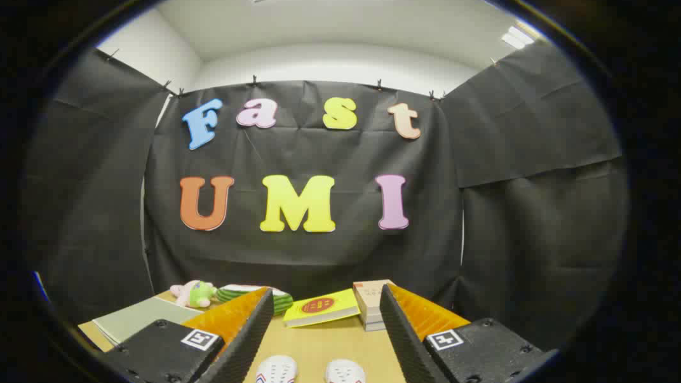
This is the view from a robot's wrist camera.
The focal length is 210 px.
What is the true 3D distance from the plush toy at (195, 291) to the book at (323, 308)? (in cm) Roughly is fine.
~50 cm
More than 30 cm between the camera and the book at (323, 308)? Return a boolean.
true
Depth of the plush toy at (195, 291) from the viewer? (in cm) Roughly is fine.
~54 cm
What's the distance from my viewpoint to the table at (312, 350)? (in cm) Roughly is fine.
~41 cm
